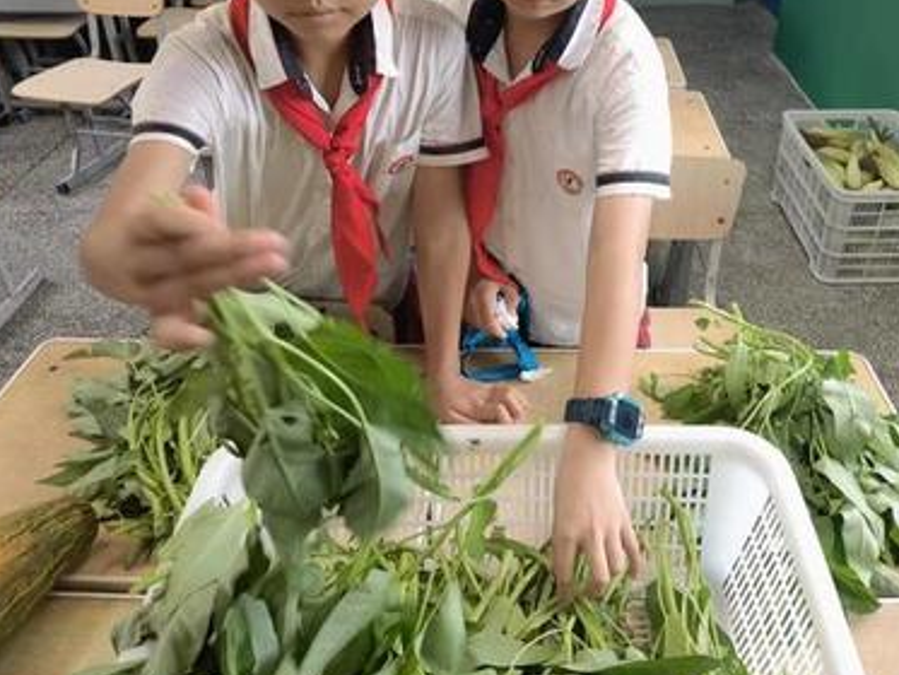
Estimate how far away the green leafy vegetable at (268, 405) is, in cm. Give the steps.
Opposite edges: (52, 475), (445, 447)
Physical span ≈ 27.9 cm
Span in the image = √((445 − 52)² + (475 − 447)²) = 394 px
Focal length ≈ 780 px
Depth = focal length × physical span / span in the image = 780 × 27.9 / 394 = 55.2 cm
